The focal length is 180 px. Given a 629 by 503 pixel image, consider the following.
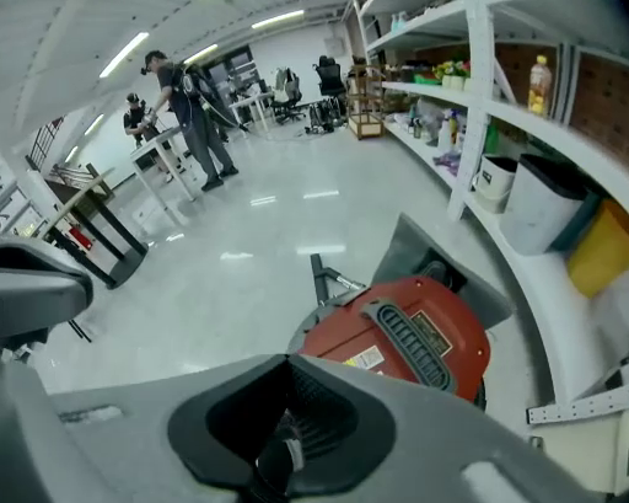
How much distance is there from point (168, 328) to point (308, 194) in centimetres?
118.3

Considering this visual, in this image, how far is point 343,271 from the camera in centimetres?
79.2

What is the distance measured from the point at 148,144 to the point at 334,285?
200.3cm

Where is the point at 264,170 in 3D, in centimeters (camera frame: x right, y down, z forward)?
(-49.2, -83.8, 176.9)

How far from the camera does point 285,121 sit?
365.3cm

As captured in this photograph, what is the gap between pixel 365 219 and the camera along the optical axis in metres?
1.00

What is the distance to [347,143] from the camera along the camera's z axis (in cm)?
190.4

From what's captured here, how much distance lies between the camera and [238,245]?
1.04 metres

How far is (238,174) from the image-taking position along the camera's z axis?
1867 millimetres

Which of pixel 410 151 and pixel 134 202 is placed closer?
pixel 410 151

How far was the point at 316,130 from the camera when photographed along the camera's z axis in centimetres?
236.1

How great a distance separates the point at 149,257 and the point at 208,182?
1.01 meters

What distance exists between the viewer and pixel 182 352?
62.6 cm

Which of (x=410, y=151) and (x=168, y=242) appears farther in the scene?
(x=410, y=151)

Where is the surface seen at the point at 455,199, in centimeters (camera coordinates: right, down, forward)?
(72.7, -26.8, 84.2)

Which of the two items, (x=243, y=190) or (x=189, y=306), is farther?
(x=243, y=190)

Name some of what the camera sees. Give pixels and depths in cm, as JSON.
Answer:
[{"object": "vacuum cleaner", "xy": [412, 331], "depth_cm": 16.8}]

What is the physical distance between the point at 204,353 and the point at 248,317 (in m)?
0.25
